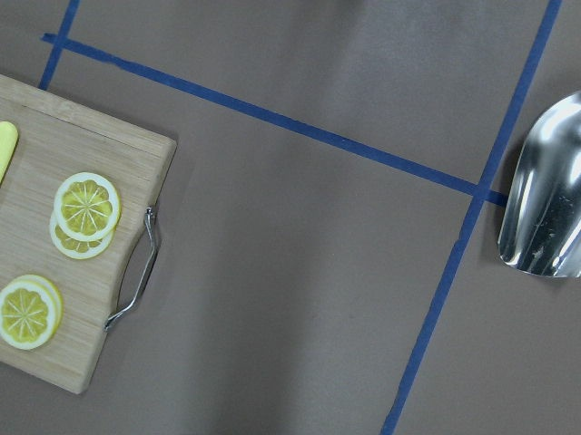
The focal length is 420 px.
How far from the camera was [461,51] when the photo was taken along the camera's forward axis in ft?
1.15

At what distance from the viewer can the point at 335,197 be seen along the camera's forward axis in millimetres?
359

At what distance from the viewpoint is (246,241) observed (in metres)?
0.37

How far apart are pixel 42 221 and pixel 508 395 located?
42.3cm

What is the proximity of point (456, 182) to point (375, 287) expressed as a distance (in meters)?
0.11

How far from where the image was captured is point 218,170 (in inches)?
14.51

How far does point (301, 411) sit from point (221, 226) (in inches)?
6.88

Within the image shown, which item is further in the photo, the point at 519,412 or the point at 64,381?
the point at 64,381

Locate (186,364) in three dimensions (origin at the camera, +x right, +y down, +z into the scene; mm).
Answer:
(-92, 131, 370)

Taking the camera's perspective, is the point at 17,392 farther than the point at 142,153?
Yes

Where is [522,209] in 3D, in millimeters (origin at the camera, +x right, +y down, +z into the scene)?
(181, -5, 328)

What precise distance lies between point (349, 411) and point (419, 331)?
0.09 metres

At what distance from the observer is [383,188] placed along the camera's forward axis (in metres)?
0.35

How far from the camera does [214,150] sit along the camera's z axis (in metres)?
0.37

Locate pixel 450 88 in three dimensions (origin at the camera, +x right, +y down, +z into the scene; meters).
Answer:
(0.133, -0.107, 0.351)

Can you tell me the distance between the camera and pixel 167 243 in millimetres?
372

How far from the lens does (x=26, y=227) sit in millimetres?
369

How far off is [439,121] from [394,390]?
0.23 metres

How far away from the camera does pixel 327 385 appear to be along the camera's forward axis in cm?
35.8

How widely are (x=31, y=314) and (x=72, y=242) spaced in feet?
0.23
